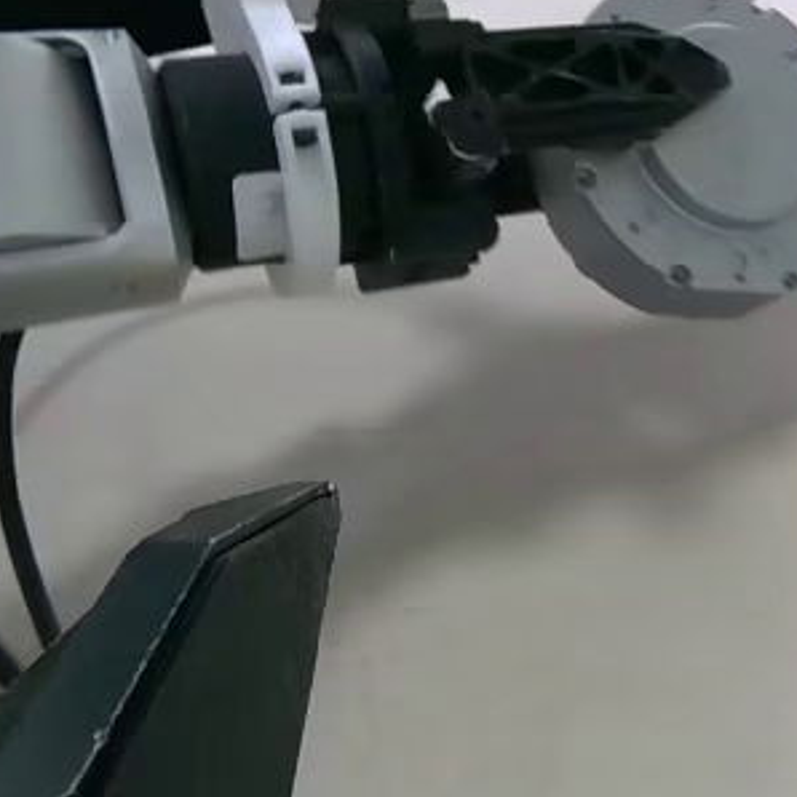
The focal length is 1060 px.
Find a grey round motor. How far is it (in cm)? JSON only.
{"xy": [715, 145], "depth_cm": 26.0}
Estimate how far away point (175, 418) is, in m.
0.312
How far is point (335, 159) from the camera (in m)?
0.227
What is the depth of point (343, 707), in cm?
22.4
